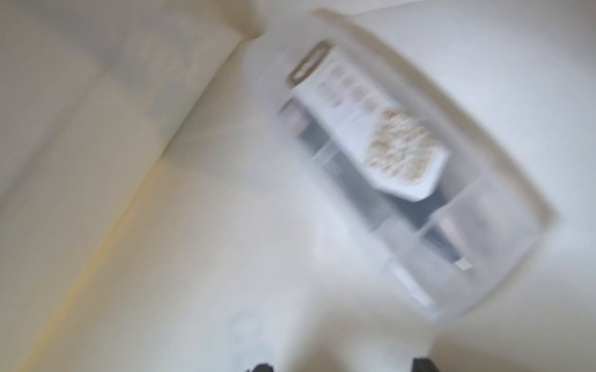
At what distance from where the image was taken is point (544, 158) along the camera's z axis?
8.6 centimetres

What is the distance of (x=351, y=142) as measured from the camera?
0.119m

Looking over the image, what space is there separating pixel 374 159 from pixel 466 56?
0.046 meters

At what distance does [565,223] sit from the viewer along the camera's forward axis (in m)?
0.080

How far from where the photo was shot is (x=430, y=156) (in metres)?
0.102

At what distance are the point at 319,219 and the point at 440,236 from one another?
50 mm

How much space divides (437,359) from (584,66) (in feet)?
0.319

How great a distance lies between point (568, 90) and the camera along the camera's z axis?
0.087m

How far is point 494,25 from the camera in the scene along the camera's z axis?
10.5 cm

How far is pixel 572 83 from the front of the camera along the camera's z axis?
87 millimetres

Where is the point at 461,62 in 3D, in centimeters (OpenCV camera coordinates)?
(5.8, -4.0, 10.8)

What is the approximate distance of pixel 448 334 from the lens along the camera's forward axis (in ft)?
0.322

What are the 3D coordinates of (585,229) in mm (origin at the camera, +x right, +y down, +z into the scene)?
(79, 11, 77)

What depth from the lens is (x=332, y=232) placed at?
128 millimetres

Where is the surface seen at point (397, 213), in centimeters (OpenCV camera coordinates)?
(3.6, 0.9, 10.8)

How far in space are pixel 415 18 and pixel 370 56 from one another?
22 mm

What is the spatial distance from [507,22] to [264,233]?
120 millimetres
